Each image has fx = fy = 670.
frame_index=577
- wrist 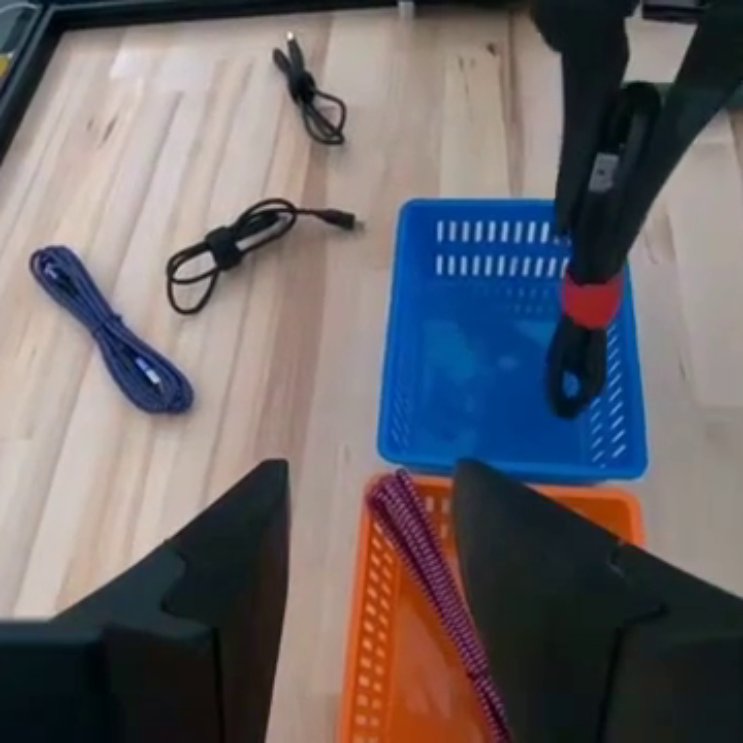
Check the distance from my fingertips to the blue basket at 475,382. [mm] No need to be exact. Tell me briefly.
Something like 271 millimetres.

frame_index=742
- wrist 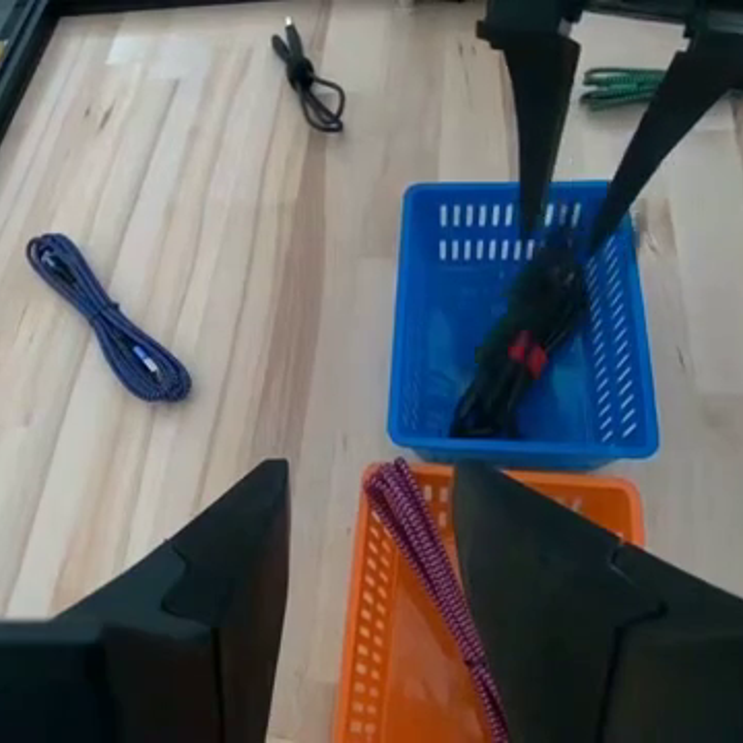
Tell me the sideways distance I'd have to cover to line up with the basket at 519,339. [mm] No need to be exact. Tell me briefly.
Roughly 93 millimetres to the right.

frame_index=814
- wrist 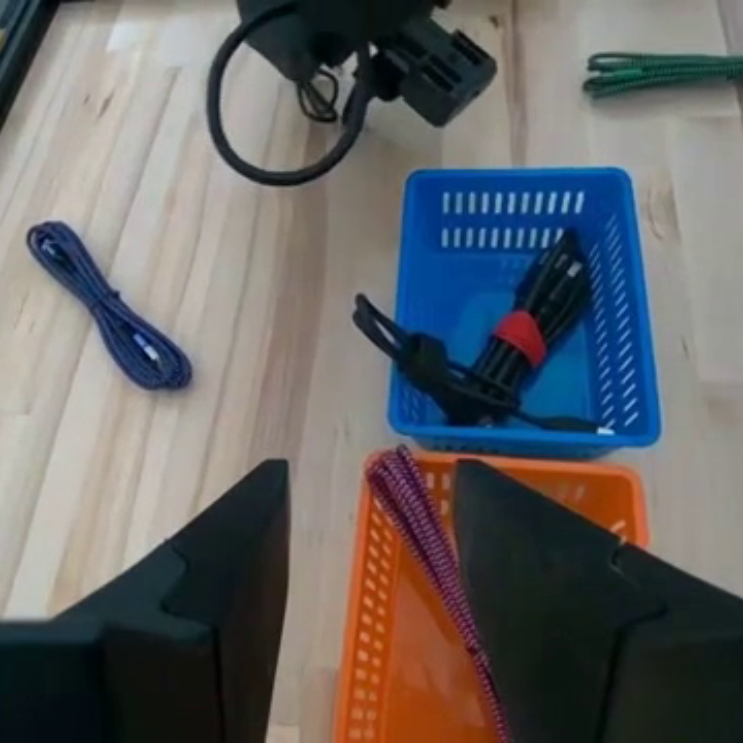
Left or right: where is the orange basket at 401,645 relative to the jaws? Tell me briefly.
My answer: right.

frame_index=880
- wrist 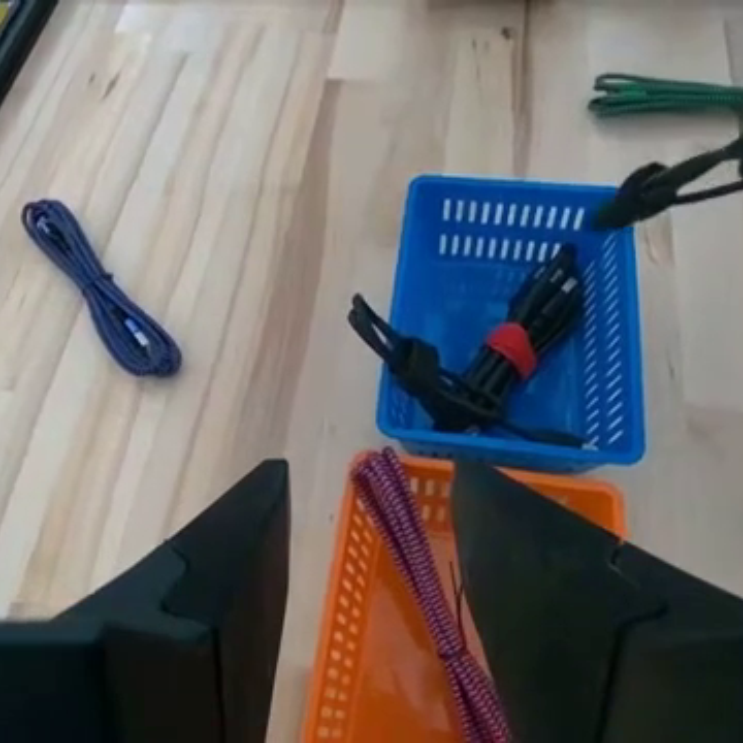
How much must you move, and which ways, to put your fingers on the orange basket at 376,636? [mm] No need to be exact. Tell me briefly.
18 millimetres to the right, 160 millimetres down and 150 millimetres forward, relative to the hand.

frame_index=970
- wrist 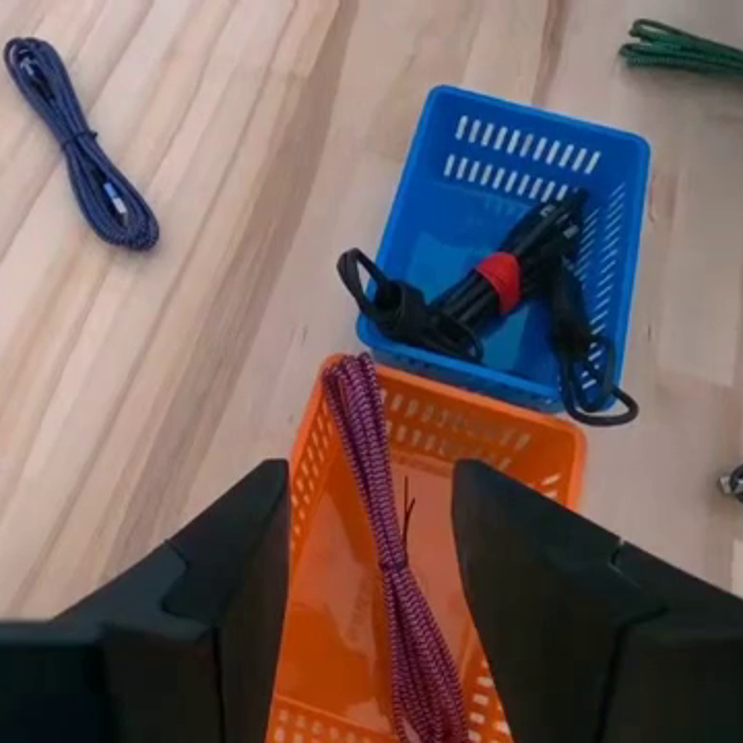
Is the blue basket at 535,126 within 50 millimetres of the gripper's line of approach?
no

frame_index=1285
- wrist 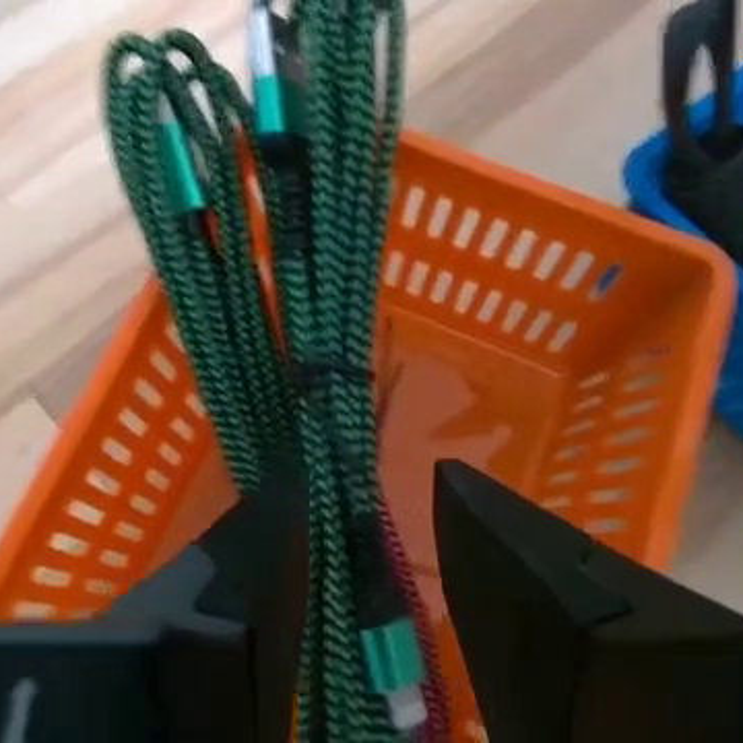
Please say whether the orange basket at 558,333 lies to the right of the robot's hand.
yes

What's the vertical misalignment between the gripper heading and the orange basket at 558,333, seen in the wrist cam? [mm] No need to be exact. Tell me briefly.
The orange basket at 558,333 is 5 millimetres up.

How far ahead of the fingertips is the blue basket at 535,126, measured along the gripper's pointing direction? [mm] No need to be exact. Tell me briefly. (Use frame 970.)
Something like 271 millimetres.

